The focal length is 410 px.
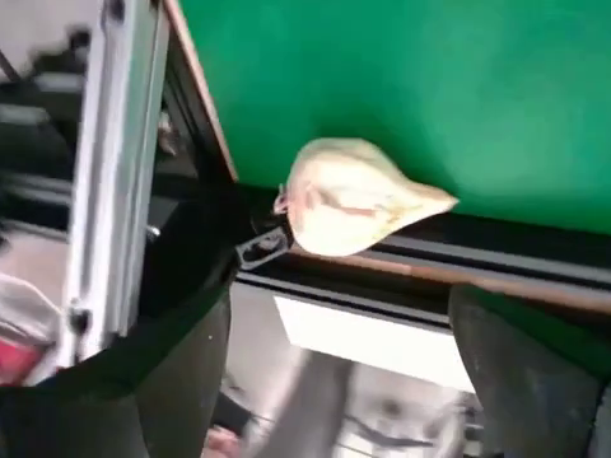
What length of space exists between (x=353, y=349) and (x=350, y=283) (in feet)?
0.33

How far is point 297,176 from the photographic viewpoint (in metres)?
0.15

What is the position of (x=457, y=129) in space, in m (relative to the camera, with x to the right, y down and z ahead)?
(0.055, -0.036, 0.148)

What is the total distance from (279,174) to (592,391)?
158 millimetres

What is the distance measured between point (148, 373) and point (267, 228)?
0.470 ft

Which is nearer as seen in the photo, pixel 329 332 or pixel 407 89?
pixel 407 89

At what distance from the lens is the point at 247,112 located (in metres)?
0.18

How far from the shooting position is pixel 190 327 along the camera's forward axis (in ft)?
0.26

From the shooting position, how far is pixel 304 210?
15.1 cm

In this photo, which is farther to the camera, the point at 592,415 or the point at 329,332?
the point at 329,332

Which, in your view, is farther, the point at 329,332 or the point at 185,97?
the point at 329,332

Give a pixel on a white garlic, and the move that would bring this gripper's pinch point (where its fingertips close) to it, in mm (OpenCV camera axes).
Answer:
(358, 197), offset (8, -30, 38)

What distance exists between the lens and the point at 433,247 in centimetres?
17.8

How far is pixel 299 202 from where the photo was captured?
151mm

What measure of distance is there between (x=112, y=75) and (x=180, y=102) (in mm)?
43

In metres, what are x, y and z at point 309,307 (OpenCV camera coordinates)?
(0.003, 0.053, 0.283)

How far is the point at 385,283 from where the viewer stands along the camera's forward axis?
219mm

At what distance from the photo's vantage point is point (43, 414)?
0.134 ft
